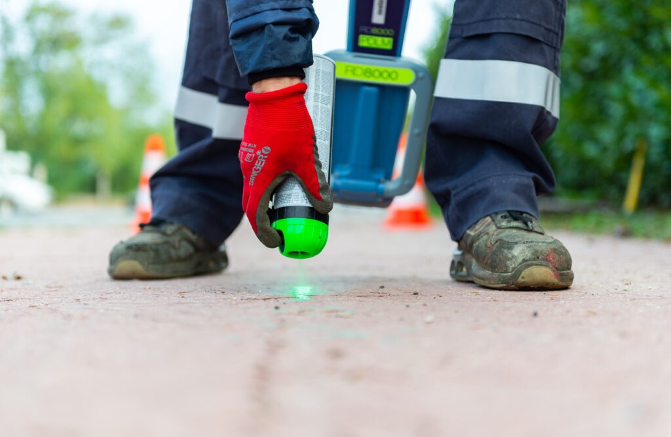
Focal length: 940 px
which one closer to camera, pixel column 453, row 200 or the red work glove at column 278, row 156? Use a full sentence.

In the comparison between pixel column 453, row 200 and the red work glove at column 278, row 156, the closer to the camera is the red work glove at column 278, row 156.

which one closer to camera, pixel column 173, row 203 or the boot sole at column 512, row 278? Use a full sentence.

In the comparison between pixel column 173, row 203 and the boot sole at column 512, row 278, the closer to the camera is the boot sole at column 512, row 278.

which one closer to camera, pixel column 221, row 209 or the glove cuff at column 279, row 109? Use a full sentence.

In the comparison between pixel column 221, row 209 and the glove cuff at column 279, row 109, the closer to the camera is the glove cuff at column 279, row 109.

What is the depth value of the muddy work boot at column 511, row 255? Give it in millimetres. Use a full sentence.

In camera coordinates, the muddy work boot at column 511, row 255 has a depth of 1333 millimetres.

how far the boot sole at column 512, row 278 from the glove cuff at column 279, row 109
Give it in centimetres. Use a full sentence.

The boot sole at column 512, row 278 and the glove cuff at column 279, row 109 sit about 40.4 centimetres from each other.

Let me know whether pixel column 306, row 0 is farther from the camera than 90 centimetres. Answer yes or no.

Yes

